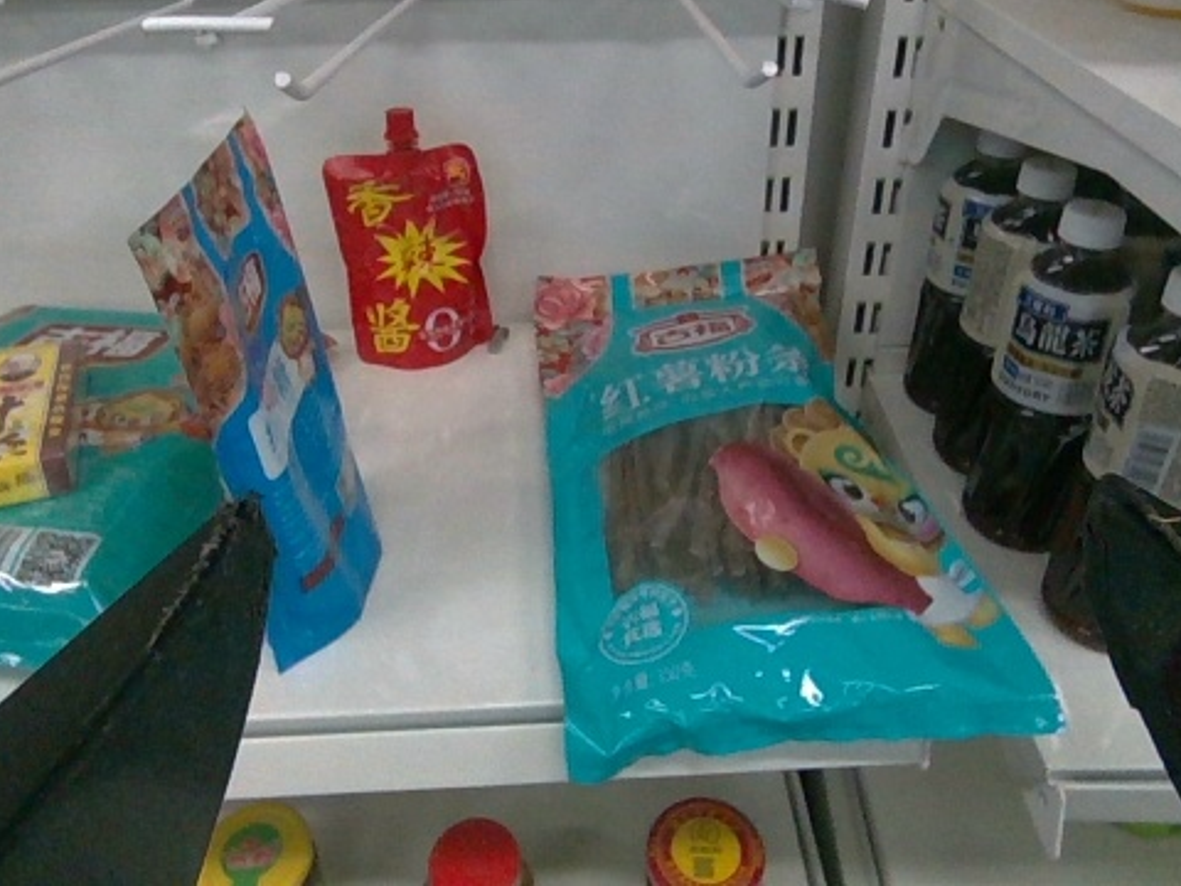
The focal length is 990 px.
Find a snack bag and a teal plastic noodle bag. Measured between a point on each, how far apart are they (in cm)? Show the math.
Snack bag: at (404, 203), depth ≈ 63.4 cm
Teal plastic noodle bag: at (220, 257), depth ≈ 39.7 cm
Offset across the image ≈ 5.9 cm
Depth offset = 63.4 − 39.7 = 23.7 cm
Straight-line distance = √(offset across the image² + depth offset²) = √(5.9² + 23.7²) = 24.4 cm
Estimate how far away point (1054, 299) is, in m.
0.523
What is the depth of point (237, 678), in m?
0.090
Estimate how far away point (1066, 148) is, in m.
0.455
